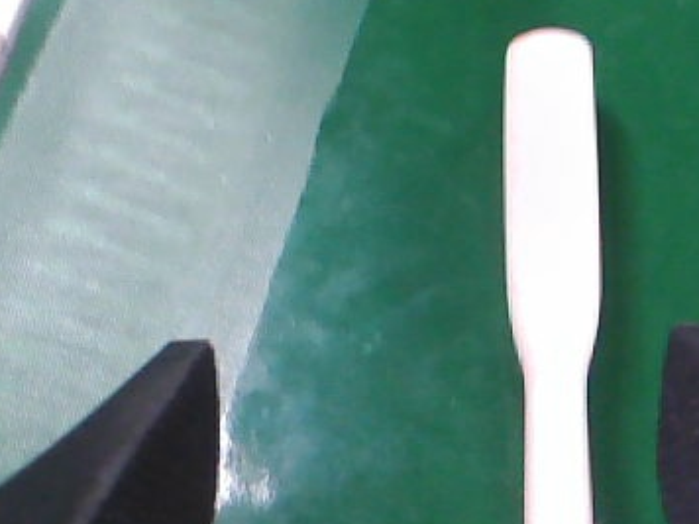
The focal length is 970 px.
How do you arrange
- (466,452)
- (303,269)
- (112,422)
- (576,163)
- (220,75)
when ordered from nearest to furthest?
(112,422), (576,163), (466,452), (303,269), (220,75)

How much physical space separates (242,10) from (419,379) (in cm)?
21.1

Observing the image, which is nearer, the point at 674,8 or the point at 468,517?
the point at 468,517

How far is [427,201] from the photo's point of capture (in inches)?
18.08

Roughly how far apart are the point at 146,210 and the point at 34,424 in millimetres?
105

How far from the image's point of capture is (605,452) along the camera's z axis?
0.42 metres

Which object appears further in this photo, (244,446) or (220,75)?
(220,75)

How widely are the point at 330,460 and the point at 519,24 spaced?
230mm

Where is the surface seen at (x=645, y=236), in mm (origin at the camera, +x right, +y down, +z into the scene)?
(137, -11, 443)

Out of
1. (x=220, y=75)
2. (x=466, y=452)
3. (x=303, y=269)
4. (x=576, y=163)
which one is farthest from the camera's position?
(x=220, y=75)

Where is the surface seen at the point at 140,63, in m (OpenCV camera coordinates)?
(-0.105, -0.100, 0.496)

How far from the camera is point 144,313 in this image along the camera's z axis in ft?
1.50

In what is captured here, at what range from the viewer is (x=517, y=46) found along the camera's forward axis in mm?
419

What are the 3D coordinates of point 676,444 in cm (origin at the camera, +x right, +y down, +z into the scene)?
(3.8, 2.1, 11.4)

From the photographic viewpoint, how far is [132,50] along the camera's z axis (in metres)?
0.50

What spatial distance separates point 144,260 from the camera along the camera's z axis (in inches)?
18.34

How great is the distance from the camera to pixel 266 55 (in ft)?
1.61

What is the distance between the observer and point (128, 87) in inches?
19.37

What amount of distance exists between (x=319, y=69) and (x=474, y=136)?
0.09m

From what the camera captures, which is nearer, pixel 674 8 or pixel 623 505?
pixel 623 505

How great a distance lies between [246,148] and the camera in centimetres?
47.6

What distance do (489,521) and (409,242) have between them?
0.13m

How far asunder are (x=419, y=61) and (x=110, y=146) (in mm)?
156
